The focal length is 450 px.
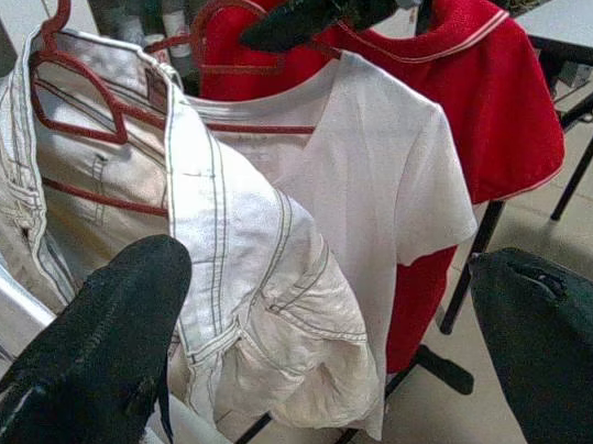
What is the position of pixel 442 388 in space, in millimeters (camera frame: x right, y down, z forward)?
(307, 349, 931)

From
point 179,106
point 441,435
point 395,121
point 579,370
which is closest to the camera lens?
point 579,370

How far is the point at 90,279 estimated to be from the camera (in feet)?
0.250

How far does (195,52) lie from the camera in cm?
37.3

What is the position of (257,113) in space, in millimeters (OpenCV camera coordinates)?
(-34, -97, 401)

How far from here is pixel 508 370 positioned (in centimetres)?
8.7

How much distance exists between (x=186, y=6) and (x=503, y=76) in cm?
65.4

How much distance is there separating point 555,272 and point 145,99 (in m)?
0.271

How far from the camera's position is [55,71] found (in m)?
0.292

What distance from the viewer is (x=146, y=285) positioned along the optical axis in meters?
0.079

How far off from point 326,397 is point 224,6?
40.0 cm

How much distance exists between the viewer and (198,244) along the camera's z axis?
0.908ft

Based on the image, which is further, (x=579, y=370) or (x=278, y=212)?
(x=278, y=212)

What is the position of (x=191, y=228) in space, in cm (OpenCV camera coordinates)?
(-6.3, 0.4, 27.1)

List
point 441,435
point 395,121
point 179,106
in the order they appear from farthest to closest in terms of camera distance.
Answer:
1. point 441,435
2. point 395,121
3. point 179,106

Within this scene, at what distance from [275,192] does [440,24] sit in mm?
265

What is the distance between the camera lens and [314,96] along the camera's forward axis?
391mm

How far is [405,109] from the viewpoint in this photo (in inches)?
14.87

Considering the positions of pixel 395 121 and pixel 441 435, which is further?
pixel 441 435

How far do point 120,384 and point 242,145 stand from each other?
14.42 inches

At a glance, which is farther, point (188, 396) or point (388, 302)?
point (388, 302)

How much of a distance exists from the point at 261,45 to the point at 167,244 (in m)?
0.272

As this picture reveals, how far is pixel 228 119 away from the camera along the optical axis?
40.4 cm
